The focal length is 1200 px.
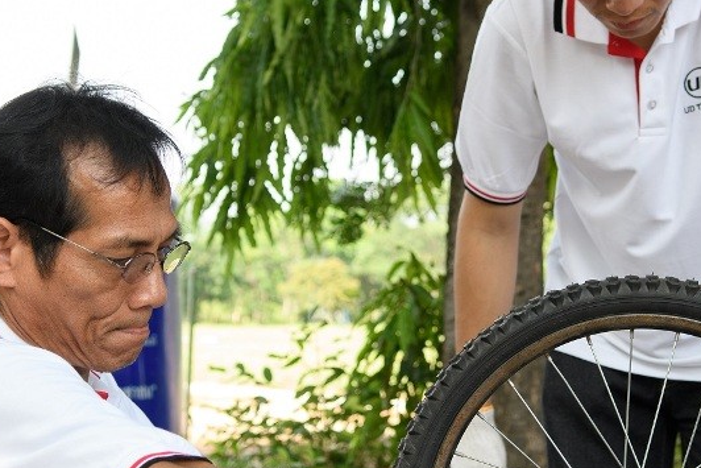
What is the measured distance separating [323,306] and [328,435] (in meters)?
0.81

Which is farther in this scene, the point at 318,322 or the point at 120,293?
the point at 318,322

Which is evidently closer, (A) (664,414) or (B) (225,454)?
(A) (664,414)

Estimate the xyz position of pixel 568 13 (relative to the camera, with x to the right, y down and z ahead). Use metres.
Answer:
(0.33, -0.33, 1.79)

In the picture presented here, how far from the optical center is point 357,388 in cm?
487

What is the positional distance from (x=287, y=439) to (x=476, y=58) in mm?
3507

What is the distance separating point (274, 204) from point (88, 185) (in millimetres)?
3082

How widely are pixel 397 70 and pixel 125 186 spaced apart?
3.03 m

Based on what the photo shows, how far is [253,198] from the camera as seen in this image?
4.35 m

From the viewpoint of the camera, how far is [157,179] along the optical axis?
145 cm

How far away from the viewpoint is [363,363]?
4.92 meters

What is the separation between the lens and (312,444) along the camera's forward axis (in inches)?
198

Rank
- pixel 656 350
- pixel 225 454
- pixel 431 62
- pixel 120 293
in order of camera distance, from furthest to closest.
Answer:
1. pixel 225 454
2. pixel 431 62
3. pixel 656 350
4. pixel 120 293

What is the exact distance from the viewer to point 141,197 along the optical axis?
1424mm

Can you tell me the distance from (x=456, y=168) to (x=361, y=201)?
53.7 inches

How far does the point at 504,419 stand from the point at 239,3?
1.69 m

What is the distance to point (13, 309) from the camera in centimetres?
145

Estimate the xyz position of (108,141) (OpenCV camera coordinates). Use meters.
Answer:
(-0.28, -0.11, 1.41)

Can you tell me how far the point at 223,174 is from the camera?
4.35 meters

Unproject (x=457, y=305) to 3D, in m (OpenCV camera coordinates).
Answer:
(0.19, 0.12, 2.09)

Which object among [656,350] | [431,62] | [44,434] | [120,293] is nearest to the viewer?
[44,434]

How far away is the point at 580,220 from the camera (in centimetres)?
196

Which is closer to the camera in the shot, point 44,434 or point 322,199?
point 44,434
